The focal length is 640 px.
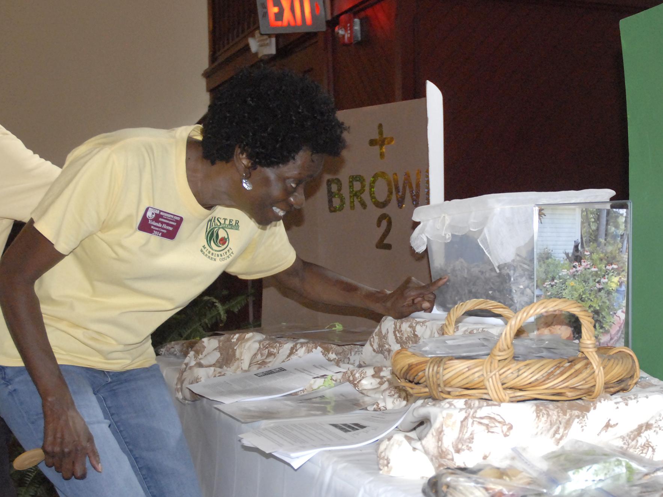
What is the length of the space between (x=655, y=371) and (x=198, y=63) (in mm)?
4567

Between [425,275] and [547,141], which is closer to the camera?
[425,275]

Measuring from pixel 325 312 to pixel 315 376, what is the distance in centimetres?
102

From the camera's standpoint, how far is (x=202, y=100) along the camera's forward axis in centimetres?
509

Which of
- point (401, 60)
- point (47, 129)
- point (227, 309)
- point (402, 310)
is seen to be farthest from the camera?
point (47, 129)

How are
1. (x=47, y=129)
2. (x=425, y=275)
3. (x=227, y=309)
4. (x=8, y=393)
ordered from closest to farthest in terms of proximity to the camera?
(x=8, y=393) < (x=425, y=275) < (x=227, y=309) < (x=47, y=129)

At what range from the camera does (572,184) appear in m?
3.12

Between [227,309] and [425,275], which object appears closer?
[425,275]

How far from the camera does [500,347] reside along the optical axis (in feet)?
2.46

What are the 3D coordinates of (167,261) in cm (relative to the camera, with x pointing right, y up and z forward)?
(-31, -2, 122)

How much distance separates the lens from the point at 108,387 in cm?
126

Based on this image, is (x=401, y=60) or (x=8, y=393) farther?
(x=401, y=60)

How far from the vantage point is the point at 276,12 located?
3.07 metres

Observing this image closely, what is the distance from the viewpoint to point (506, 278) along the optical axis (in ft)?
3.77

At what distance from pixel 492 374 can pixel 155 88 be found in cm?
476

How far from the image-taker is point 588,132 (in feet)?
10.2

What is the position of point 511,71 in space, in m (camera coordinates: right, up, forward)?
(0.84, 0.83, 2.97)

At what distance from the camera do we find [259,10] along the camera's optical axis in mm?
3074

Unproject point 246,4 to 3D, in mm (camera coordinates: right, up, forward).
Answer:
(-570, 1635, 4258)

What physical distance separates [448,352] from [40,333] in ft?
2.23

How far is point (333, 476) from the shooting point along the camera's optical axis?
878 millimetres

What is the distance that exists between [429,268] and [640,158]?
41.3 inches

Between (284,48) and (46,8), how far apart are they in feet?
7.39
